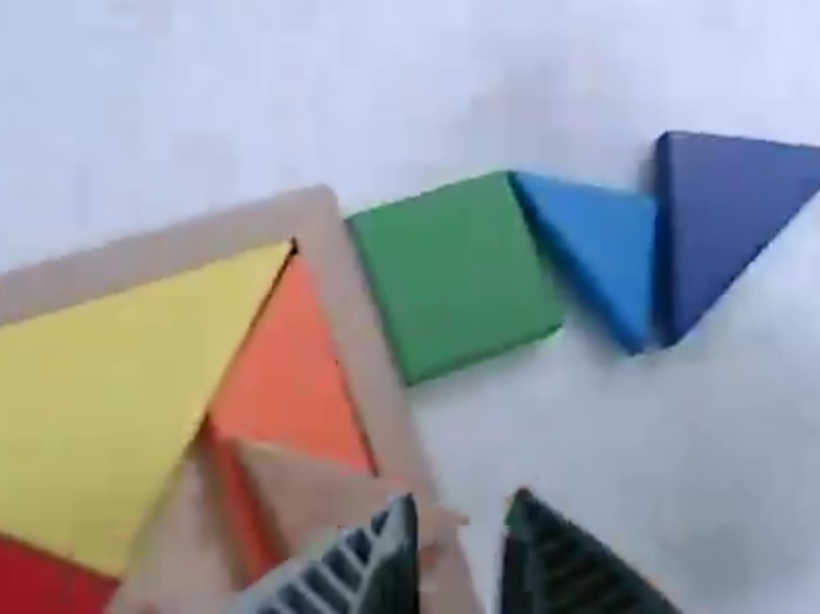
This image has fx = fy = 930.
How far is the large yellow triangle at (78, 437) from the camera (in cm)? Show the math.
True size ≈ 4.6 cm
Edge pixels: (41, 314), (119, 573)
Size in the image = sqrt((119 - 41)^2 + (573 - 314)^2) = 270 px
Depth = focal length * true size / size in the image = 930 * 4.6 / 270 = 15.8 cm
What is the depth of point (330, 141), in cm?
18.8
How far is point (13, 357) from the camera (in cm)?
16.1
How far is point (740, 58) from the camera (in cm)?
20.7
